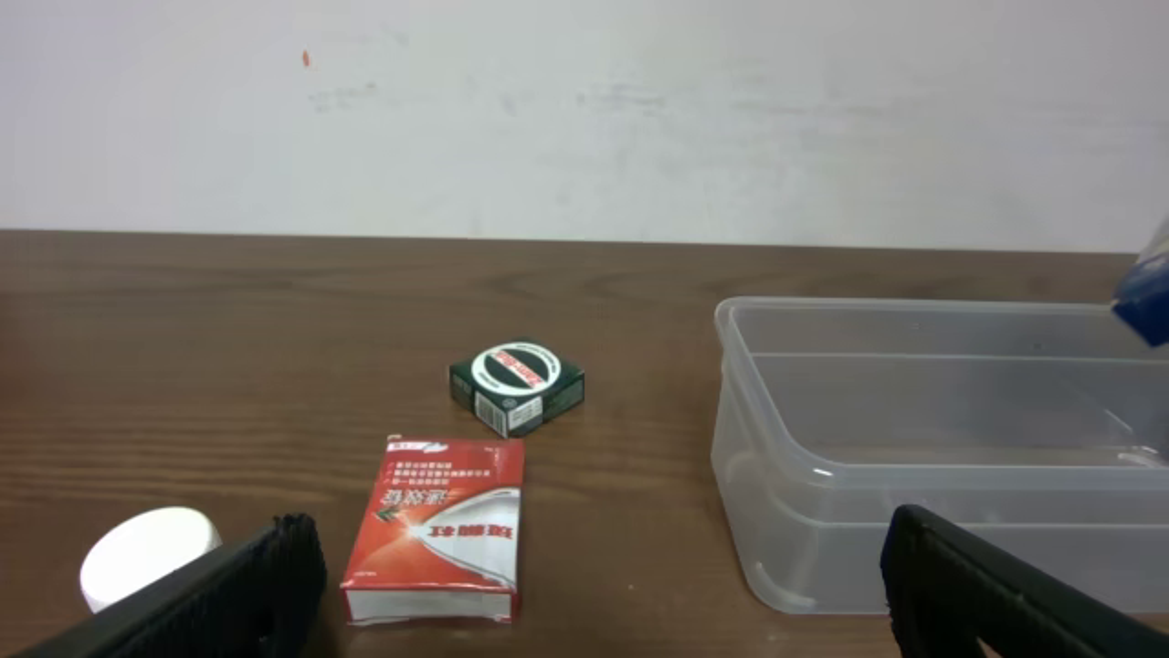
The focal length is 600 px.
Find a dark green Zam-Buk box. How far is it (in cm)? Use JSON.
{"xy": [517, 384], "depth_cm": 36.3}
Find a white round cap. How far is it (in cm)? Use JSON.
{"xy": [168, 536], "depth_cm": 16.4}
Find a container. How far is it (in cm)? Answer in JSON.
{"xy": [972, 410], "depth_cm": 34.7}
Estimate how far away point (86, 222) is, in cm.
58.4
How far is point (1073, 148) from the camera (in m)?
0.599
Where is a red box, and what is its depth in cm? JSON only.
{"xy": [435, 547], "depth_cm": 25.5}
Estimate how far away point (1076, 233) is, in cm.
64.8
